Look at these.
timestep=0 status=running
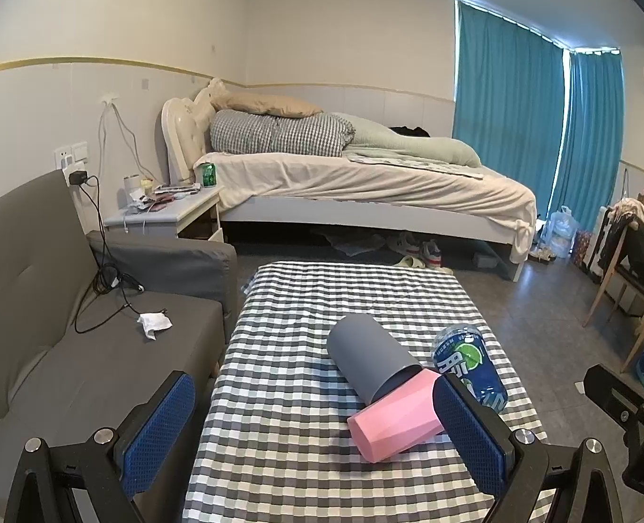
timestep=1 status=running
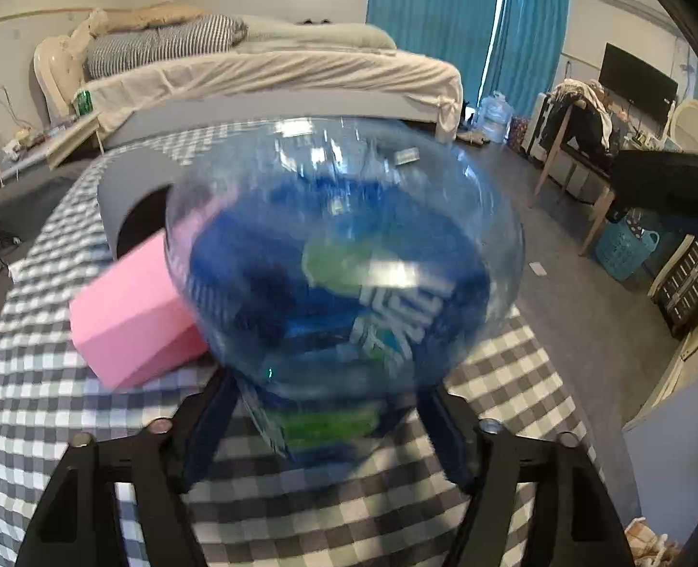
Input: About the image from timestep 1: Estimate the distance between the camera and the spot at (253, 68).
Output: 99.8cm
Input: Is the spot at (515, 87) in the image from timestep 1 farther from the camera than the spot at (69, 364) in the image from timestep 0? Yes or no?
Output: yes
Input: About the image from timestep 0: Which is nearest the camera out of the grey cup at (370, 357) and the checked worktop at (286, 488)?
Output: the checked worktop
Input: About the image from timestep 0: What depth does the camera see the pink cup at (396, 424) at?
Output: 21.7cm
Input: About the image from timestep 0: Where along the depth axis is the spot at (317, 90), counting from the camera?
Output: 254.0cm
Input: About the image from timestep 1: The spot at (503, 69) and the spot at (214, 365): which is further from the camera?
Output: the spot at (503, 69)
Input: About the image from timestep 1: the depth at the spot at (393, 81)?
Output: 119.0cm
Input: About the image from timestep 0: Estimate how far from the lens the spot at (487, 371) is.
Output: 25.5cm
